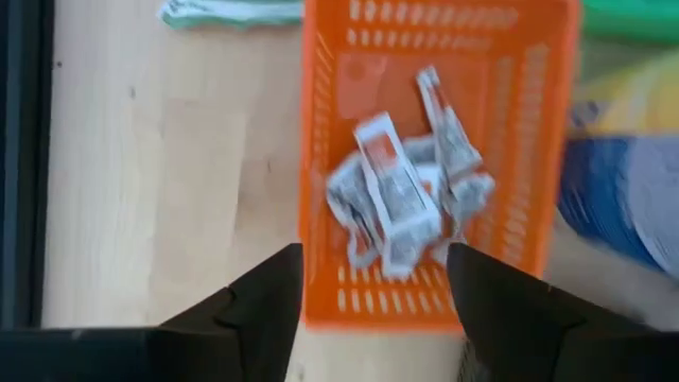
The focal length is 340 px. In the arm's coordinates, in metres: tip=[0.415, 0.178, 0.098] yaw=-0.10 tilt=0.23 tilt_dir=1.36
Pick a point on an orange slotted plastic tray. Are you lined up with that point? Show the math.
Orange slotted plastic tray: pixel (495, 44)
Where the gripper would land: (357, 210)
Offset right in the picture ~ 0.074 m
Offset up in the picture ~ 0.090 m
Picture right, in the arm's axes = (cos(yaw), sin(yaw)) = (cos(-0.10), sin(-0.10)) = (0.995, -0.100)
Picture up, in the arm's axes = (-sin(yaw), cos(yaw)) = (0.100, 0.995)
Move = offset right * picture right + offset up * picture up = 0.074 * (0.995, -0.100) + 0.090 * (0.100, 0.995) = (0.083, 0.082) m
Goal = tip + move = (0.415, 0.178) + (0.083, 0.082) = (0.498, 0.260) m
Distance to move = sqrt(0.083**2 + 0.082**2) = 0.117 m
Lined up (within 0.02 m)? 0.117 >= 0.02, so no
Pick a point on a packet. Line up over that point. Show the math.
Packet: pixel (408, 216)
Where the gripper would land: (357, 210)
Offset right in the picture ~ 0.028 m
Offset up in the picture ~ -0.002 m
Picture right, in the arm's axes = (cos(yaw), sin(yaw)) = (cos(-0.10), sin(-0.10)) = (0.995, -0.100)
Picture up, in the arm's axes = (-sin(yaw), cos(yaw)) = (0.100, 0.995)
Move = offset right * picture right + offset up * picture up = 0.028 * (0.995, -0.100) + (-0.002) * (0.100, 0.995) = (0.028, -0.005) m
Goal = tip + move = (0.415, 0.178) + (0.028, -0.005) = (0.443, 0.173) m
Distance to move = sqrt(0.028**2 + (-0.005)**2) = 0.028 m
Lined up before moving (within 0.02 m)? 0.028 >= 0.02, so no
